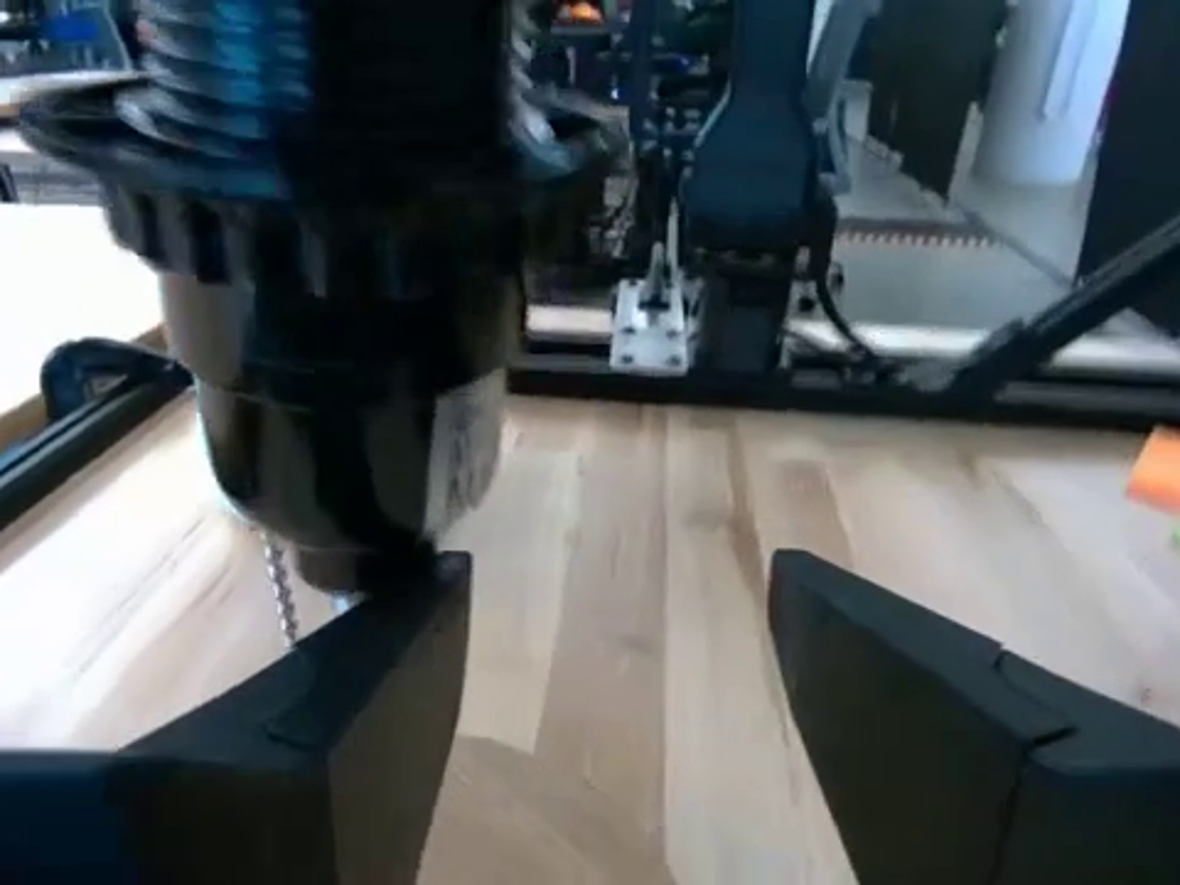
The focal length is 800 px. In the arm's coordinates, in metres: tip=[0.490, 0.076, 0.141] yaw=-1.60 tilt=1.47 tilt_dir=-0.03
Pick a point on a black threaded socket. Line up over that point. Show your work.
Black threaded socket: at (328, 293)
Going straight down, the gripper lands: below the picture
Error right in the picture ≈ -0.029 m
Error up in the picture ≈ -0.024 m, ignoring height (the point only appears above the landing spot because of the viewpoint)
Picture right, in the arm's axes = (cos(yaw), sin(yaw)) = (cos(-1.60), sin(-1.60)) = (-0.029, -1.000)
Picture up, in the arm's axes = (-sin(yaw), cos(yaw)) = (1.000, -0.029)
Move = error right × picture right + error up × picture up = -0.029 × (-0.029, -1.000) + (-0.024) × (1.000, -0.029) = (-0.023, 0.030) m
Goal = tip + move = (0.490, 0.076) + (-0.023, 0.030) = (0.467, 0.106) m
Length of the move = √((-0.023)² + 0.030²) = 0.038 m
Already lined up (within 0.02 m)? 0.038 ≥ 0.02, so no
